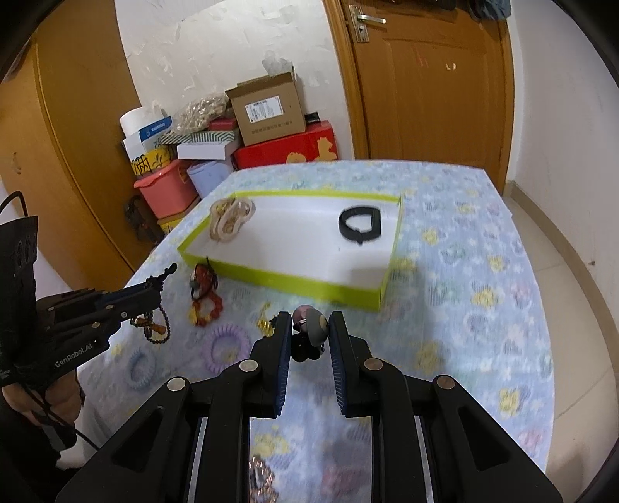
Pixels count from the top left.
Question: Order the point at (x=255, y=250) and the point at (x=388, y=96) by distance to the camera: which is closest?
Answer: point at (x=255, y=250)

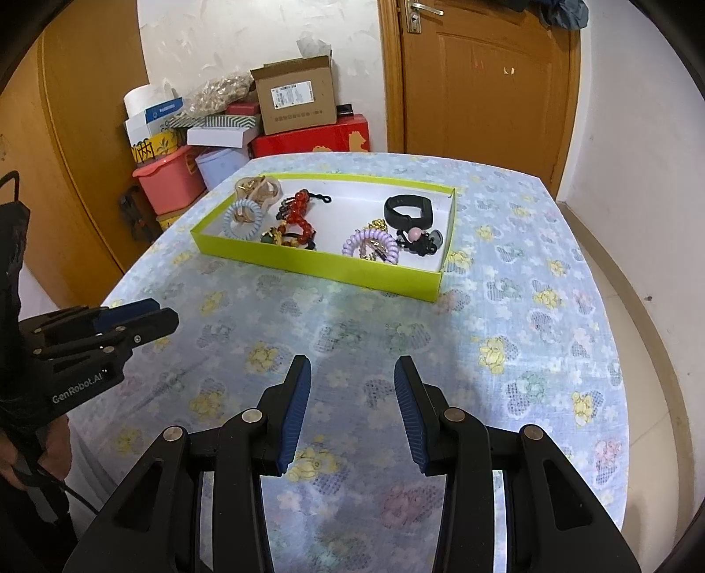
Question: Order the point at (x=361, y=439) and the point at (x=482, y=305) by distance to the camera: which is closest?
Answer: point at (x=361, y=439)

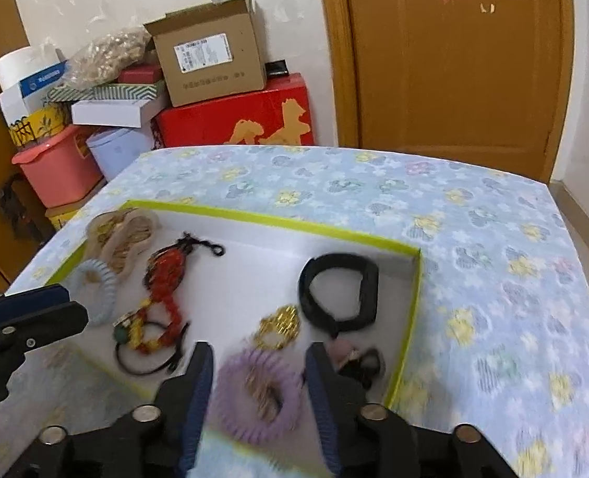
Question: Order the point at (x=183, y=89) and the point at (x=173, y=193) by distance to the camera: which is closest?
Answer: point at (x=173, y=193)

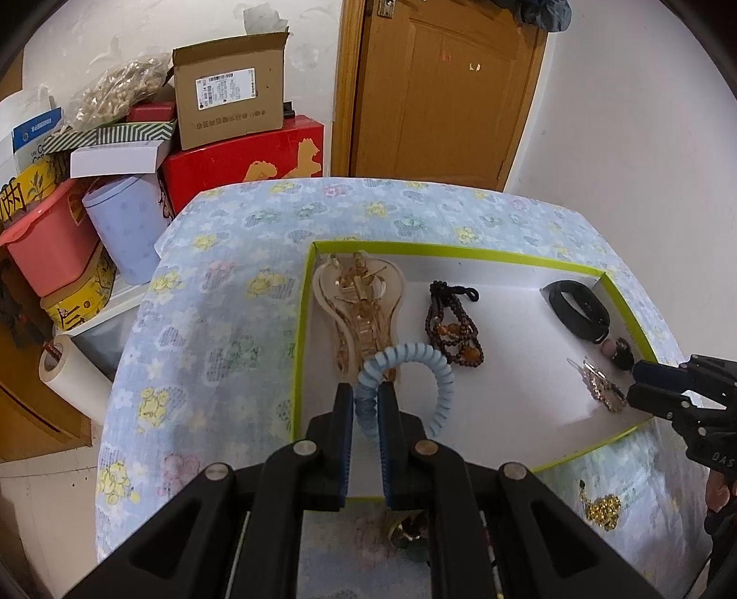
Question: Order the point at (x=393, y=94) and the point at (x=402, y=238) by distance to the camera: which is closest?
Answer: point at (x=402, y=238)

